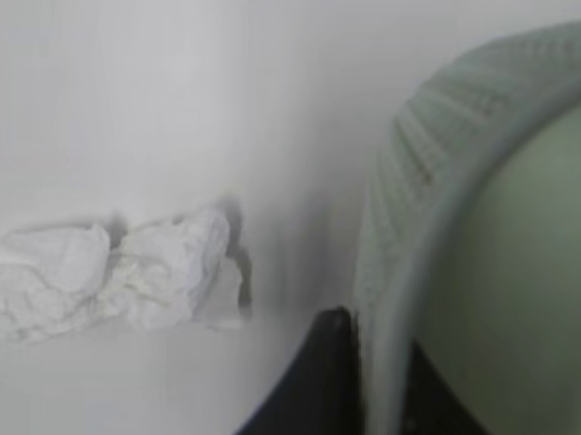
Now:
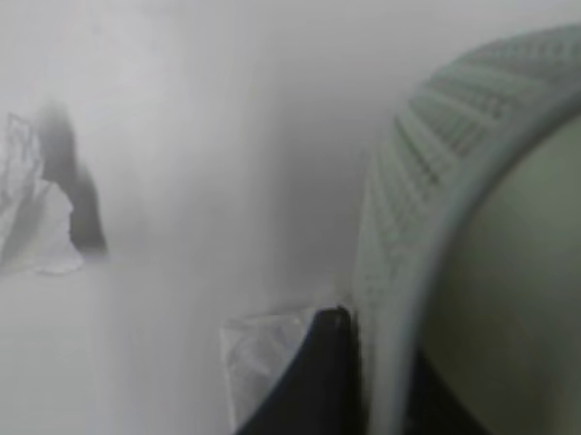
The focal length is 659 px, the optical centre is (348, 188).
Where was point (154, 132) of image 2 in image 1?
[303, 222]
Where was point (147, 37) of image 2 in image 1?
[311, 147]
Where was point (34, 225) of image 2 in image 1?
[213, 291]
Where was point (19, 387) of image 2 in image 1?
[165, 411]
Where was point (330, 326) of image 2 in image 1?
on the gripper
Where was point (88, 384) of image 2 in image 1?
[218, 416]
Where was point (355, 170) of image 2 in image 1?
hidden
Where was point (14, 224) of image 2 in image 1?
[204, 291]
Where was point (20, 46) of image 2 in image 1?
[214, 144]
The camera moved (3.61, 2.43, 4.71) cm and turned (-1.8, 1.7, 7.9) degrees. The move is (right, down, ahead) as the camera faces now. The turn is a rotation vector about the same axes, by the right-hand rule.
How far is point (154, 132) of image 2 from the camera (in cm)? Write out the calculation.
Match in image 1: (303, 222)
Lens distortion: small
Without the rotation = (303, 222) rotated by (1.8, -1.7, -7.9) degrees = (287, 209)
Shift in x = 287 − 154 = 133 px
Pixels from centre = 287 − 348 = -61 px
Depth = (focal length × move right − pixels from centre × move ahead) ÷ shift = (659 × 3.61 − (-61) × 4.71) ÷ 133 = (2378.99 − (-287.31)) ÷ 133 = 2666.3 ÷ 133 = 20.0 cm
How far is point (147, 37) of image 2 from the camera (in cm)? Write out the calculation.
Match in image 1: (311, 147)
Lens distortion: small
Without the rotation = (311, 147) rotated by (1.8, -1.7, -7.9) degrees = (285, 133)
Shift in x = 285 − 147 = 138 px
Pixels from centre = 285 − 348 = -63 px
Depth = (focal length × move right − pixels from centre × move ahead) ÷ shift = (659 × 3.61 − (-63) × 4.71) ÷ 138 = (2378.99 − (-296.73)) ÷ 138 = 2675.72 ÷ 138 = 19.4 cm
